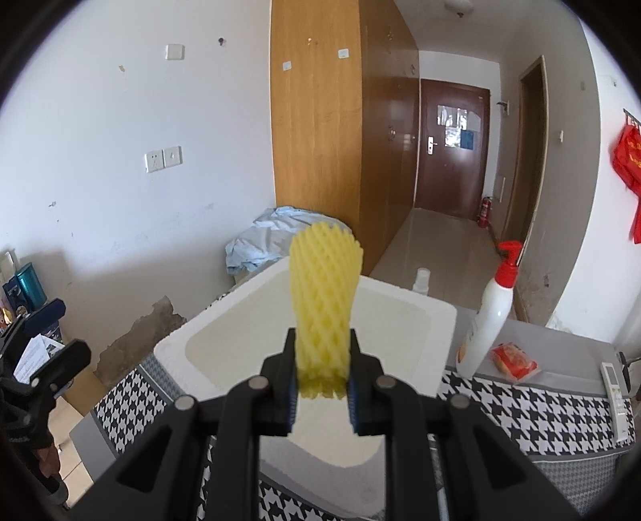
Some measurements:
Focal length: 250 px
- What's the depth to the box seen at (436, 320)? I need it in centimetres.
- 17.5 centimetres.
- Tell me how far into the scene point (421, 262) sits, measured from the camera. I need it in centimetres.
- 211.7 centimetres.
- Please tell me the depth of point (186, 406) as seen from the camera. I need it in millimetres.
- 62 millimetres.
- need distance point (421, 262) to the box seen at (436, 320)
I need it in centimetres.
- 211.5 centimetres.
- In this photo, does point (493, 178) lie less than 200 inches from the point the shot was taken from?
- Yes.
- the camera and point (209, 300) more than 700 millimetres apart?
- Yes.
